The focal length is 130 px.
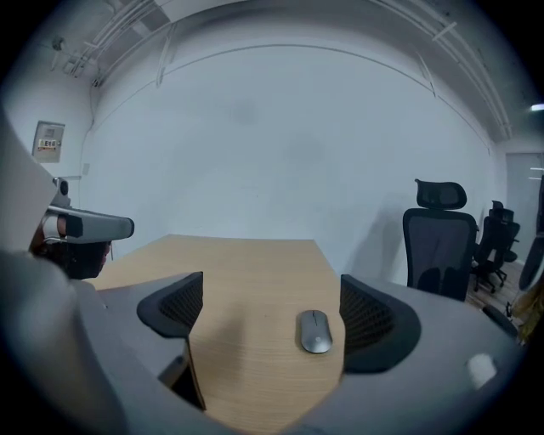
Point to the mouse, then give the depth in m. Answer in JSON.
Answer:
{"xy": [316, 330], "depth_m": 0.187}

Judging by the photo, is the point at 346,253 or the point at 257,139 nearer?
the point at 257,139

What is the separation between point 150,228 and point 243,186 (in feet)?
2.751

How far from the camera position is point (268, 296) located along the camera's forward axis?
32.5 cm

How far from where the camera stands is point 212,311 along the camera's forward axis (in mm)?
263

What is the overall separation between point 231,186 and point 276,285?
546mm

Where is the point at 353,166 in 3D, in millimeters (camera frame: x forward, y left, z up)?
(624, -470, 272)

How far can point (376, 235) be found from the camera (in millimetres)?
683

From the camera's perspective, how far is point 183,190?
717 mm

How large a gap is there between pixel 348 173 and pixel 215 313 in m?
0.833

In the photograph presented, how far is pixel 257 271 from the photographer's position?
43.8cm

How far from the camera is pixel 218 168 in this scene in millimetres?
680

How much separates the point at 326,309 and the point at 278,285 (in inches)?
6.22

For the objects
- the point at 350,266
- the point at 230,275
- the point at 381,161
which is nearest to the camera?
the point at 230,275

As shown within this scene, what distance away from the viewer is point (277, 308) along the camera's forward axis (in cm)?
28.1

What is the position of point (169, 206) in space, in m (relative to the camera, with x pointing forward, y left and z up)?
(0.743, 0.671, 0.058)

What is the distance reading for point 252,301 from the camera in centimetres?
30.5

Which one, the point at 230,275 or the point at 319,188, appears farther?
the point at 319,188
